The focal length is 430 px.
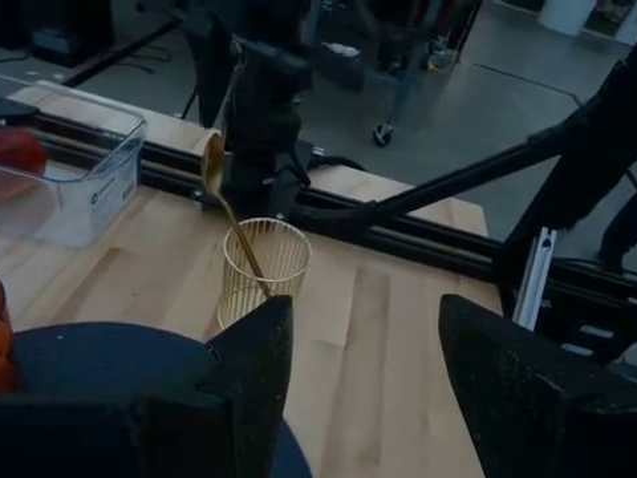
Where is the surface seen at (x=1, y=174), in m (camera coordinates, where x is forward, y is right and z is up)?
(0.420, -0.303, 0.062)

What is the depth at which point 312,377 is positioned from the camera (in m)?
0.422

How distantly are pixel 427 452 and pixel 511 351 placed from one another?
370 mm

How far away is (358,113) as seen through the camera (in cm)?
283.1

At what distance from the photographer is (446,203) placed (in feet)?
2.336

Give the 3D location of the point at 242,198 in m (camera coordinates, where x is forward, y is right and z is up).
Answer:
(0.558, -0.097, 0.052)

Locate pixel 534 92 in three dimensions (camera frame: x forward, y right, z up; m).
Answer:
(4.017, 2.063, 1.403)

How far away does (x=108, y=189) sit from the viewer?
18.60 inches

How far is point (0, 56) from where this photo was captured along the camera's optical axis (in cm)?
248.7

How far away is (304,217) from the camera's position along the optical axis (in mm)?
571

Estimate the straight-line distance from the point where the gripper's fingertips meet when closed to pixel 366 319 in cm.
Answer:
39.1

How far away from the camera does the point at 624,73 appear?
15.59 inches

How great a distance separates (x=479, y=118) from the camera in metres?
3.247

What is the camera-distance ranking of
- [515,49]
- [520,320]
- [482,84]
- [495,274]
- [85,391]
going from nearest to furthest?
[85,391] < [520,320] < [495,274] < [482,84] < [515,49]

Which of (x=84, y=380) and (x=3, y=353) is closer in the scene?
(x=3, y=353)

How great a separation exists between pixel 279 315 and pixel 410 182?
231.2cm

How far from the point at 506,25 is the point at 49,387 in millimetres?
6129

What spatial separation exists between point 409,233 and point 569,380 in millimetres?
554

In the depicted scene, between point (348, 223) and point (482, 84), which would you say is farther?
point (482, 84)

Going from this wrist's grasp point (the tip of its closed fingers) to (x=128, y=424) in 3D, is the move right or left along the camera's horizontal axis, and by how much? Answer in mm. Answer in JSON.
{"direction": "left", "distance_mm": 29}

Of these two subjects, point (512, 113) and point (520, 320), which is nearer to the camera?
point (520, 320)

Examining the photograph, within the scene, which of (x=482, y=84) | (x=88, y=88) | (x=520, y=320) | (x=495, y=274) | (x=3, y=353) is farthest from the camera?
(x=482, y=84)

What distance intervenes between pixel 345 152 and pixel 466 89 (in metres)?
1.855

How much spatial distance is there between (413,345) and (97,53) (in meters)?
3.004

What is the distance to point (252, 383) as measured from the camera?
6.9cm

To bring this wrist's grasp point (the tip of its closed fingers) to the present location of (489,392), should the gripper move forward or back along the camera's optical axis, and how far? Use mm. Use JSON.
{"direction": "back", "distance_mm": 30}

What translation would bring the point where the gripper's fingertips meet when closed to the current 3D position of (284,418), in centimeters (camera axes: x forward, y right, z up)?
(27.7, -4.4, -14.2)
